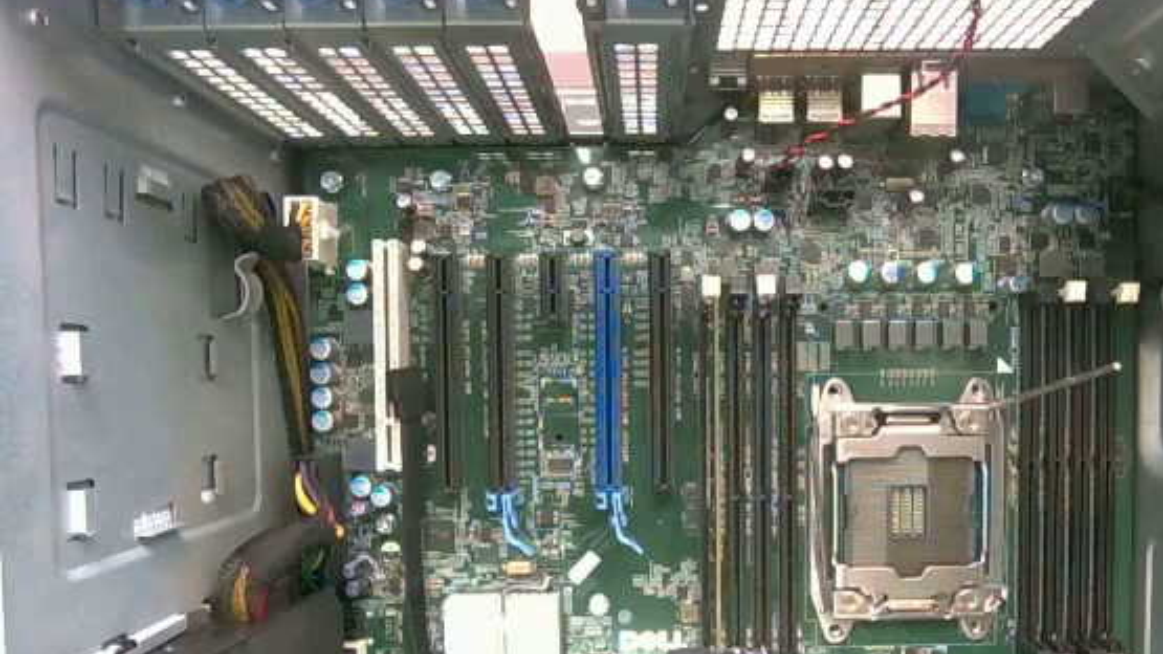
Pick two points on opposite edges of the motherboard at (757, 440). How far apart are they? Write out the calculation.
Actual size ≈ 31.7 cm
Edges: (317, 440), (1130, 440)
Size in pixels = 1130 - 317 = 813 px
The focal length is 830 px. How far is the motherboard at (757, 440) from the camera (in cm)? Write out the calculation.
Depth = focal length * actual size / size in pixels = 830 * 31.7 / 813 = 32.4 cm
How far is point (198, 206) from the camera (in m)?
0.253
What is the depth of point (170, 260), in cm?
23.9
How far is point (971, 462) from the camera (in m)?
0.320
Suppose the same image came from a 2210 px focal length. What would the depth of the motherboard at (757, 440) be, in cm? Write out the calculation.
Depth = focal length * actual size / size in pixels = 2210 * 31.7 / 813 = 86.2 cm
